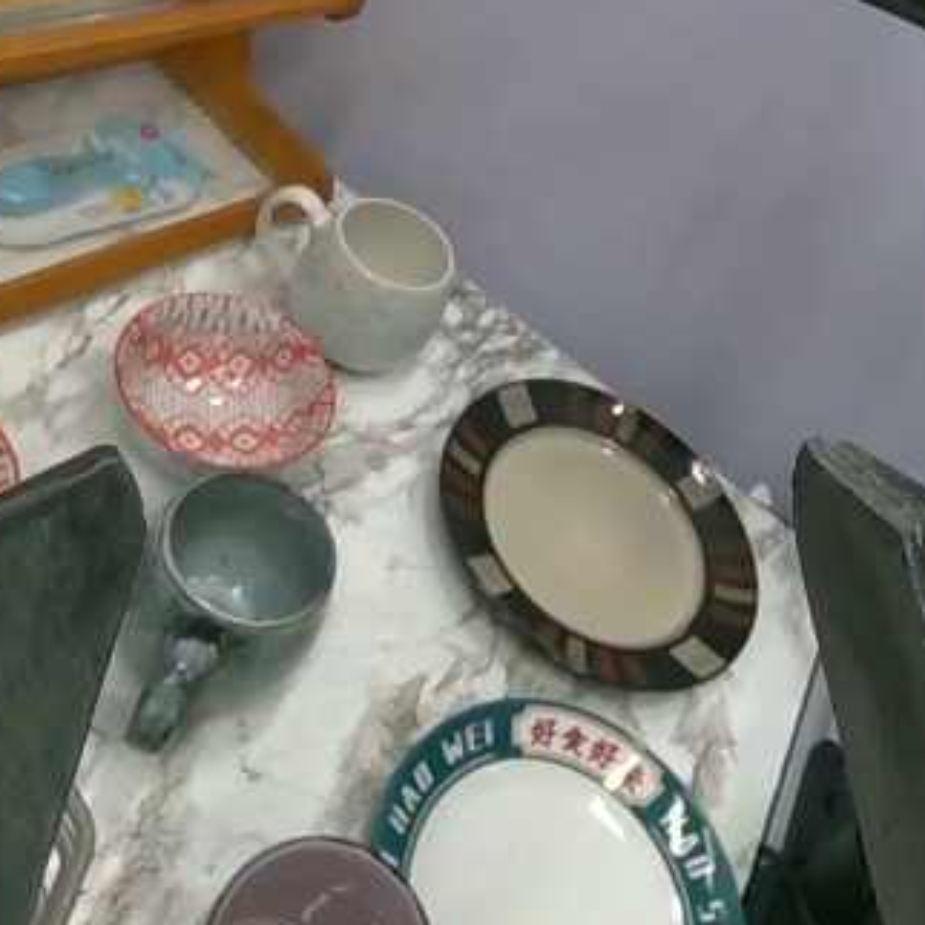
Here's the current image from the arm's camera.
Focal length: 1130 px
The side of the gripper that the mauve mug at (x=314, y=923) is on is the left.
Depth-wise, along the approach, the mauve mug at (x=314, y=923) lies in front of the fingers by 2.5 centimetres.
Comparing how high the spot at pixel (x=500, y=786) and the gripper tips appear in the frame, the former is lower.
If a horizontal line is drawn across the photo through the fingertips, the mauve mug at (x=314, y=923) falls below it.
